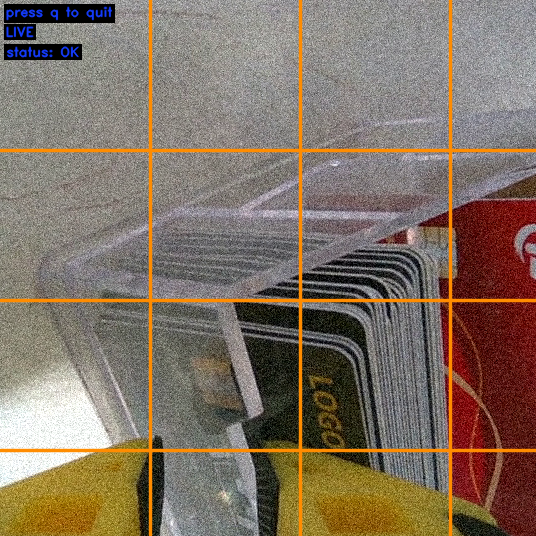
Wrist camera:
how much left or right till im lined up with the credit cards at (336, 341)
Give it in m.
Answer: 0.018 meters to the right.
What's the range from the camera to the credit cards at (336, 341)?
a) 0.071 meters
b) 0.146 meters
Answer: a)
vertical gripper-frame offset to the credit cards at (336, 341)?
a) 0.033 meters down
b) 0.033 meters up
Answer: b)
